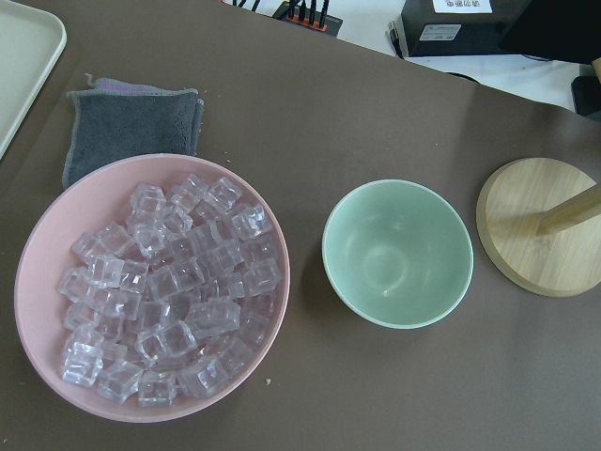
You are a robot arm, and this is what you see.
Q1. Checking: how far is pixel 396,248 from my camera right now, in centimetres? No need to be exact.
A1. About 43 centimetres.

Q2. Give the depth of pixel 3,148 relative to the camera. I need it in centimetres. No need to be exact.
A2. About 43 centimetres.

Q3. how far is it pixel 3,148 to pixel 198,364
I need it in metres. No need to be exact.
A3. About 0.30 metres.

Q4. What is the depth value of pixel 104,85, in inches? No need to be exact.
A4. About 18 inches.

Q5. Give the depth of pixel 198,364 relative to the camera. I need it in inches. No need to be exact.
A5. About 13 inches.

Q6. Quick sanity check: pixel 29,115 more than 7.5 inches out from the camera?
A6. Yes.

